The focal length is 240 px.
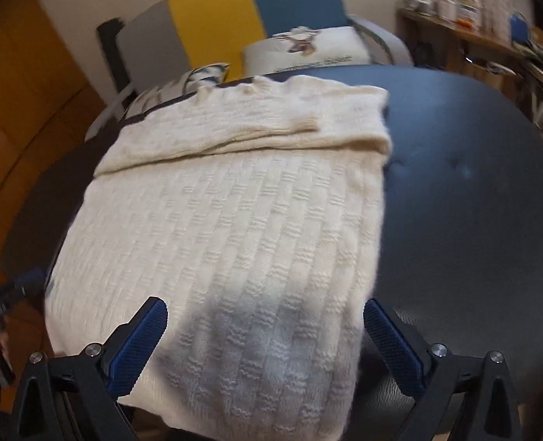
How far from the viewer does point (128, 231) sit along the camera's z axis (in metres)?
0.292

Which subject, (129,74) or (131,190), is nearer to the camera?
(131,190)

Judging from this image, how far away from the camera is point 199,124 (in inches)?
14.84

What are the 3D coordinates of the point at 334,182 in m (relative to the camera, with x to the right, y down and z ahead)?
(0.065, -0.040, 0.243)

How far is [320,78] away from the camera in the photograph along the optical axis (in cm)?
35.9

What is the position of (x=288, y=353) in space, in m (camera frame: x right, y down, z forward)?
(0.014, 0.100, 0.161)

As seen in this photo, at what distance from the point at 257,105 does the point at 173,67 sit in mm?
930

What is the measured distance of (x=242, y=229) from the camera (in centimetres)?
24.2

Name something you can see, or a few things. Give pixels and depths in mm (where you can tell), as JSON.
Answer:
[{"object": "cluttered shelf", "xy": [481, 29]}, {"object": "cream knitted sweater", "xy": [236, 223], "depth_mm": 248}, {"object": "black padded table", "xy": [481, 204]}, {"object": "orange wooden wall", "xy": [7, 107]}]

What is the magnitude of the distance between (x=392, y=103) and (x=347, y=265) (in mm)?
270

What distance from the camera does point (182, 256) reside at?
0.243 meters

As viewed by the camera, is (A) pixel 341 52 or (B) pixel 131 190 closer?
(B) pixel 131 190

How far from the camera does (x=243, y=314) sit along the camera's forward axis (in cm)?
18.9

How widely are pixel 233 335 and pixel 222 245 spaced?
0.092m

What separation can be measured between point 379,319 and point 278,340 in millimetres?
100

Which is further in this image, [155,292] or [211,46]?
[211,46]

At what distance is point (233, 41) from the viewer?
2.750 feet

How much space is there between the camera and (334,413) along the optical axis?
0.124 metres
